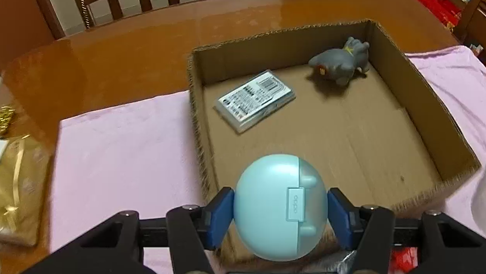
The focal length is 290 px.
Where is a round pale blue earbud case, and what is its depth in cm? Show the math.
Position in the image: (281, 197)
Edges: (280, 154), (280, 261)
Span in the image = 261 - 154 = 107 px
Actual span ≈ 5.4 cm
Depth = focal length · actual span / span in the image = 290 · 5.4 / 107 = 14.6 cm
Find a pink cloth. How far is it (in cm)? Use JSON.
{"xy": [129, 156], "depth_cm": 31.2}
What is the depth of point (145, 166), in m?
0.305
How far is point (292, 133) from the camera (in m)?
0.324
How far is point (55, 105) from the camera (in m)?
0.357
